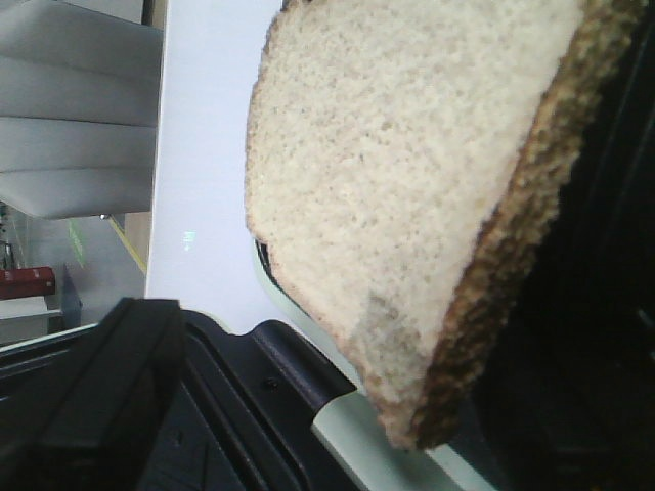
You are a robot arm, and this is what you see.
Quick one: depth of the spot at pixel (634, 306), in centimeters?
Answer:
Somewhere near 10.2 cm.
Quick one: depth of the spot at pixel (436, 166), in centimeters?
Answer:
Somewhere near 10.4 cm.
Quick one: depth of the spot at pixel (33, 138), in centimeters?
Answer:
Somewhere near 118.2 cm.
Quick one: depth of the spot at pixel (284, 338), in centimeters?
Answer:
Somewhere near 19.3 cm.
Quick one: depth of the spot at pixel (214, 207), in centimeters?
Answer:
Somewhere near 39.1 cm.
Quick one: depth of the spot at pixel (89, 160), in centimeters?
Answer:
Somewhere near 122.3 cm.
